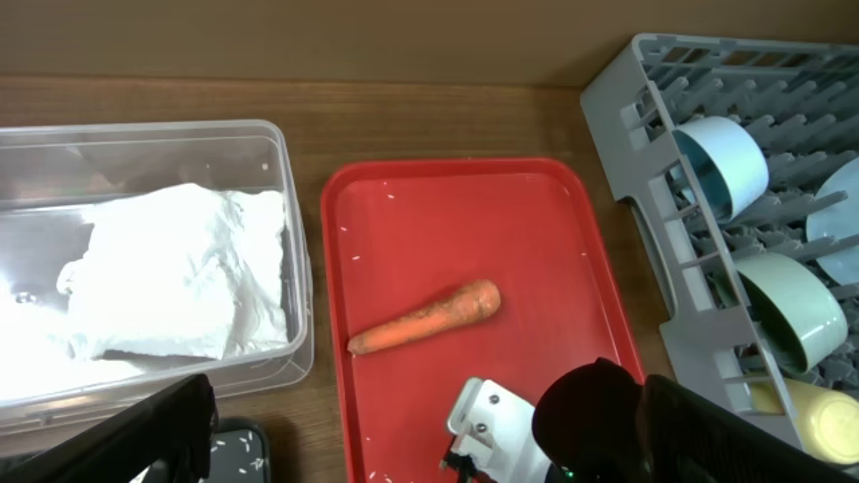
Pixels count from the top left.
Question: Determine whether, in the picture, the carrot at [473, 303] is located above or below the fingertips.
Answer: above

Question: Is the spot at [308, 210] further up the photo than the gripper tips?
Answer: yes

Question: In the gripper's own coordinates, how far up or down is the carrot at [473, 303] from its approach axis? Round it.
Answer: down 6 inches

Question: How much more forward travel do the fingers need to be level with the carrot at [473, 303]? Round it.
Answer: approx. 10 inches

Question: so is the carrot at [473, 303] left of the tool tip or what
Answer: no

